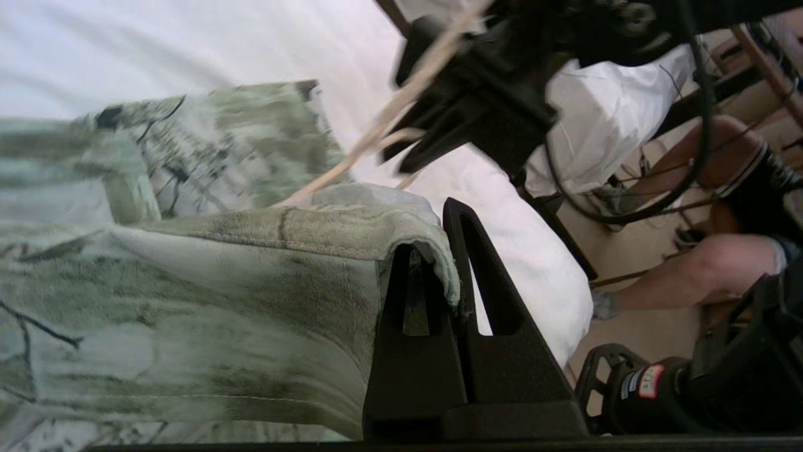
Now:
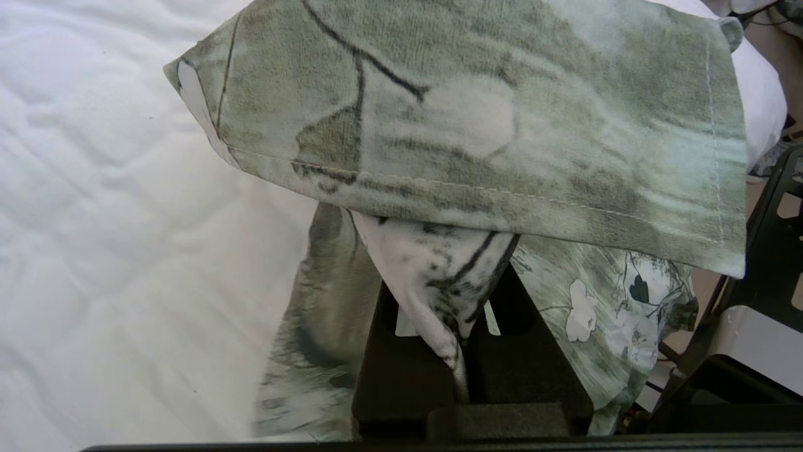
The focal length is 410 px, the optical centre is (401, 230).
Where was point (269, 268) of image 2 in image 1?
out of view
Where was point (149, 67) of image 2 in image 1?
out of view
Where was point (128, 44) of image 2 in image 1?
out of view
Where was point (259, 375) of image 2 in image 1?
out of view
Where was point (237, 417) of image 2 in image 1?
out of view
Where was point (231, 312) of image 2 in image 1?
out of view
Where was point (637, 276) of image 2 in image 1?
out of view
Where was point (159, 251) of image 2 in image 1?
out of view
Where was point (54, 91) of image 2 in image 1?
out of view
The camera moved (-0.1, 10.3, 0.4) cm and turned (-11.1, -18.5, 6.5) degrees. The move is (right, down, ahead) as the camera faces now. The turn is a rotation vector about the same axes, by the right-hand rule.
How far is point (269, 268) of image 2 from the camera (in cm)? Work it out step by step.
Same point in image 1: out of view, so can't triangulate
Depth ≈ 29.6 cm
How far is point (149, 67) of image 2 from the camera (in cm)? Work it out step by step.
Same point in image 1: out of view, so can't triangulate
Depth ≈ 29.7 cm
